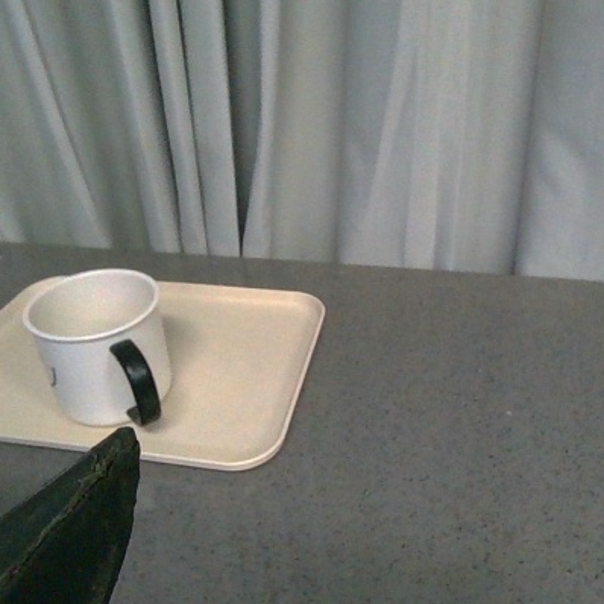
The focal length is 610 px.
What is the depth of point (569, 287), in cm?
60.1
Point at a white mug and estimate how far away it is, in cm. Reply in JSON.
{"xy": [108, 363], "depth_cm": 39.8}
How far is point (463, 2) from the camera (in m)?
0.491
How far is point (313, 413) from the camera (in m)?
0.451
